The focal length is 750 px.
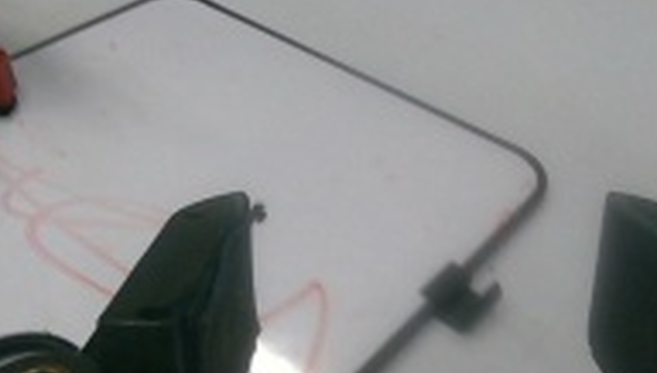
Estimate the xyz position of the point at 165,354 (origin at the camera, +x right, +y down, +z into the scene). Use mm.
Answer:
(-16, 16, 72)

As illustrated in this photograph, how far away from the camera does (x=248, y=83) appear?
30.1cm

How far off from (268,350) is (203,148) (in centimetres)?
9.2

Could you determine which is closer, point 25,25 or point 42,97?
point 42,97

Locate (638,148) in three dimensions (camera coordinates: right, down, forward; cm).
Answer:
(11.9, -1.4, 28.2)

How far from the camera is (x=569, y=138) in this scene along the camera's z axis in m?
0.28

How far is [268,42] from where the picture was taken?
0.33 meters

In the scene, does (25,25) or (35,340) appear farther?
(25,25)

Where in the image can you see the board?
(207,107)

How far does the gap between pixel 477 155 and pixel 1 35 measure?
209 millimetres

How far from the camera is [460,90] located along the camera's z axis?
0.31 meters

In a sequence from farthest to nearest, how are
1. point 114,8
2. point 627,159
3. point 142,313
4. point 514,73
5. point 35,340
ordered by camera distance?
point 114,8
point 514,73
point 627,159
point 35,340
point 142,313

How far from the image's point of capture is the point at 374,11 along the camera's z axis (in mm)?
355

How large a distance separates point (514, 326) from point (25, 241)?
151mm

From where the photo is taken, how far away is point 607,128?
291 millimetres

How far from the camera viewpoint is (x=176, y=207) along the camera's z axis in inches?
9.68

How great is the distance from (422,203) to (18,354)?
13.1cm

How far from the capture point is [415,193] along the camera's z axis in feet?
0.83
